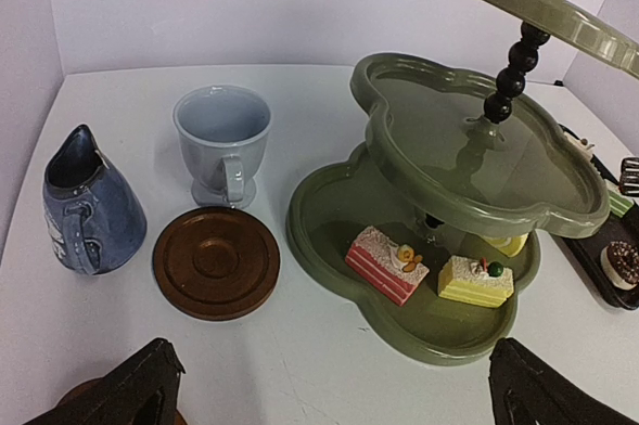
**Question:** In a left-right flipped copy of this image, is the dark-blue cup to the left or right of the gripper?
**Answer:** Right

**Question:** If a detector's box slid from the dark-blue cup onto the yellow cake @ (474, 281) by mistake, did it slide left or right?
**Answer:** Right

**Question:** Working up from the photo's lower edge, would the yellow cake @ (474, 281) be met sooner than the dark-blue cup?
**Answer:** Yes

